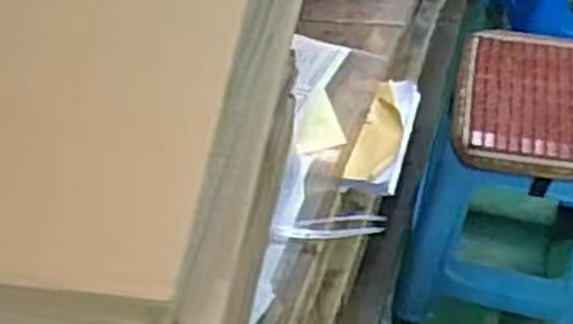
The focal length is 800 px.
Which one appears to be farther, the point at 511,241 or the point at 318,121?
the point at 511,241

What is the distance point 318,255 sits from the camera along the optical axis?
657mm

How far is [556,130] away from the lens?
117.8 cm

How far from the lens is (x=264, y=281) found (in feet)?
2.056

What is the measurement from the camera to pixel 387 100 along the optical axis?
74.7 cm

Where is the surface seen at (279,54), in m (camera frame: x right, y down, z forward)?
(-0.005, -0.070, 0.521)

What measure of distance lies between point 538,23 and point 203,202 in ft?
4.761

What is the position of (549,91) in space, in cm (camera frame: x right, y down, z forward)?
(40.2, -10.7, 123.3)

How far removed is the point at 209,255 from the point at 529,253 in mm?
1348

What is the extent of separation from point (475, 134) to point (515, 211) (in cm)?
52.0

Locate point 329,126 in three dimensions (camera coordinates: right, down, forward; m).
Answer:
(0.039, -0.033, 0.734)

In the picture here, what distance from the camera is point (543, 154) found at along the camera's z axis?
1151 mm

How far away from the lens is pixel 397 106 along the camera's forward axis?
0.739 meters

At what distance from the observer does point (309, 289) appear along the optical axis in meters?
0.645

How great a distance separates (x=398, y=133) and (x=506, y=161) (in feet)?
1.594

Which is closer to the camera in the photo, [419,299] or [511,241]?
[419,299]

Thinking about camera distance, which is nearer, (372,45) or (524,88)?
(372,45)

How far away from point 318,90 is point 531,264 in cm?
104.5

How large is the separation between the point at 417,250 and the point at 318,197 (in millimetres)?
783

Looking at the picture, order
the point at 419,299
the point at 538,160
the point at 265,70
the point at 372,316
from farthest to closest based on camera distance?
the point at 419,299 > the point at 372,316 > the point at 538,160 > the point at 265,70

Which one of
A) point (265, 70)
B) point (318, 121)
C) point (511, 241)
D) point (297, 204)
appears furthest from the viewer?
point (511, 241)

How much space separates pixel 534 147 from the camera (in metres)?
1.157

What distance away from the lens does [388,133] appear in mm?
720
